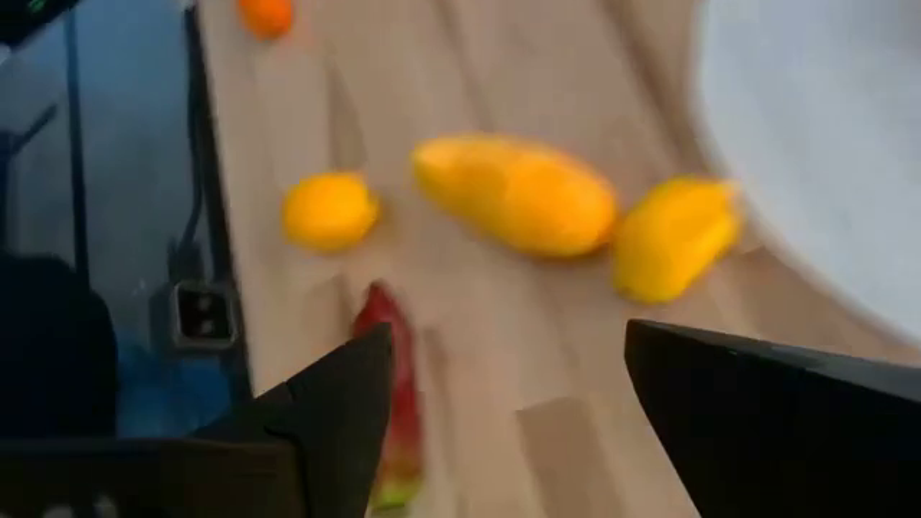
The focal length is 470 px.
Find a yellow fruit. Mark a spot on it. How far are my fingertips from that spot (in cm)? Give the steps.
Where the fingertips would meet: pixel (515, 340), depth ≈ 10.9 cm
Yellow fruit: pixel (331, 209), depth ≈ 29.1 cm
Forward = object depth − fingertip depth = 29.1 − 10.9 = 18.2 cm
Right of the fingertips ≈ -9.7 cm
Down from the fingertips ≈ -5.1 cm
Straight-line distance = √(forward² + right² + down²) = √(18.2² + (-9.7)² + (-5.1)²) = 21.2 cm
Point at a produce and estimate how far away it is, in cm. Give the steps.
Pixel: (679, 229)
Opposite edges: (617, 288), (727, 184)
Size in pixels = √((727 − 617)² + (288 − 184)²) = 151 px
True size ≈ 7.2 cm
Distance from the camera = focal length × true size / size in pixels = 470 × 7.2 / 151 = 22.4 cm
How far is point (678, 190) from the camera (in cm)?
22.0
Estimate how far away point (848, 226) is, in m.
0.228
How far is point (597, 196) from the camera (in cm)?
23.5
